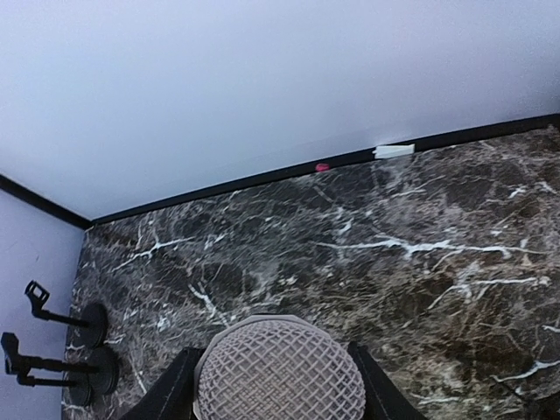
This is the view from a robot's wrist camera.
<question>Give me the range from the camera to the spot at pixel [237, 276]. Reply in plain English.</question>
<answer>About 46.3 centimetres from the camera.</answer>
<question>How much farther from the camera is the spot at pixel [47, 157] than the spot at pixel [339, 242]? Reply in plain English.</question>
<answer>That's about 9.9 centimetres.</answer>
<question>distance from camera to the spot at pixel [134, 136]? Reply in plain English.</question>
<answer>Roughly 45.3 centimetres from the viewpoint.</answer>
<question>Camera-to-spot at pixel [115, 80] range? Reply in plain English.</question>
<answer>About 34.5 centimetres from the camera.</answer>
